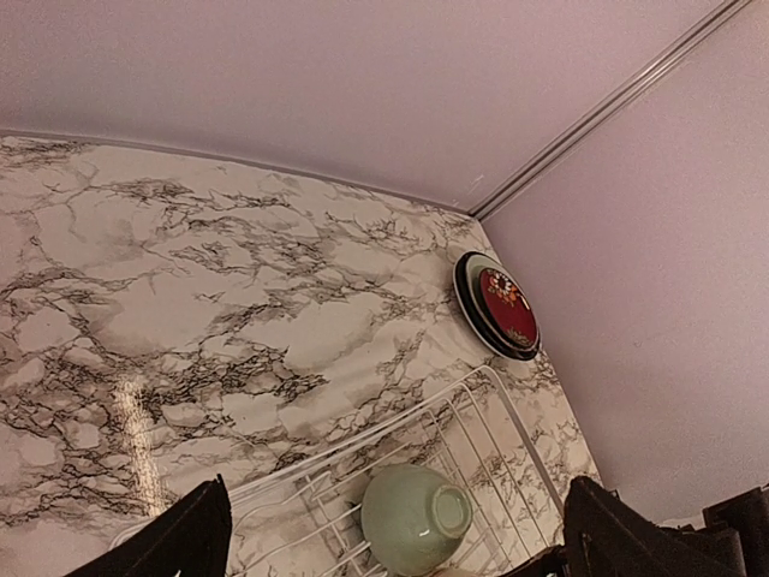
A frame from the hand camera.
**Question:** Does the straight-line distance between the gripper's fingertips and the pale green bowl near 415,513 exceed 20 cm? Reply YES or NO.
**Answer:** YES.

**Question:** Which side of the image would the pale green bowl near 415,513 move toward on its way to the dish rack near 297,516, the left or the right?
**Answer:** Left.

